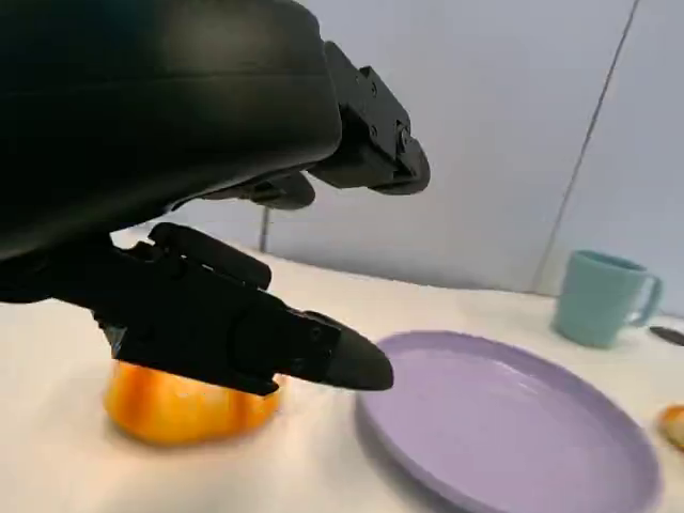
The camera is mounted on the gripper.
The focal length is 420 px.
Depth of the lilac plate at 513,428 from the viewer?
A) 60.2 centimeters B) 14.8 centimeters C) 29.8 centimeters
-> C
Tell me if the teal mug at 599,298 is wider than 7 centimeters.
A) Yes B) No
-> A
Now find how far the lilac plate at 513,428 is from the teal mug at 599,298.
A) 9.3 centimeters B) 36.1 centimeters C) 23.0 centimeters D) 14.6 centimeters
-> C
